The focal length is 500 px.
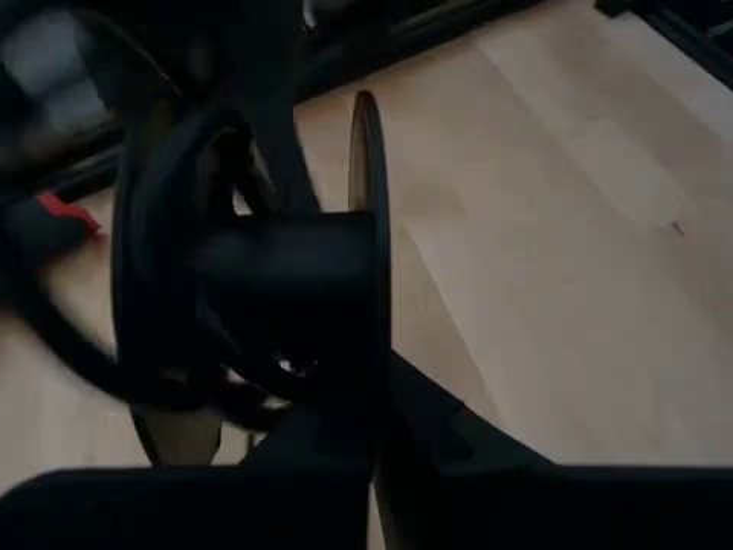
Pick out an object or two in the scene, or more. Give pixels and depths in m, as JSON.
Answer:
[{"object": "black spool", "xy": [289, 260], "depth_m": 0.101}]

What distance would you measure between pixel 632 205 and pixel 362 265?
30.3 centimetres

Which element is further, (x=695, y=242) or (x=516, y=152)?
(x=516, y=152)

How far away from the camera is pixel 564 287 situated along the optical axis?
322mm

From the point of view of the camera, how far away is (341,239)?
0.103 metres

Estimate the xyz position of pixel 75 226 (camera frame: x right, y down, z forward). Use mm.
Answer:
(-254, -42, 407)

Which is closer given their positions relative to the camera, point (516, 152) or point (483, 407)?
point (483, 407)

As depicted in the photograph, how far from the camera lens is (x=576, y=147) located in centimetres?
37.6

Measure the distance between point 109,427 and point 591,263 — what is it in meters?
0.345

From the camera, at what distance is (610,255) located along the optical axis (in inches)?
12.90

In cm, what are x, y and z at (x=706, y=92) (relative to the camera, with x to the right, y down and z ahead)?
(24.3, -13.1, 37.7)

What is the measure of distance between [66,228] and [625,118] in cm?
45.6

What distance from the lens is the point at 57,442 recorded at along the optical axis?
1.101 feet

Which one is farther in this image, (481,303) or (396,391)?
(481,303)

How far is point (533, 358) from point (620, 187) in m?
0.140

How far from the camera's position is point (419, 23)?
18.13 inches

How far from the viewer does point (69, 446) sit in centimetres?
33.2

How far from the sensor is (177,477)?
3.4cm
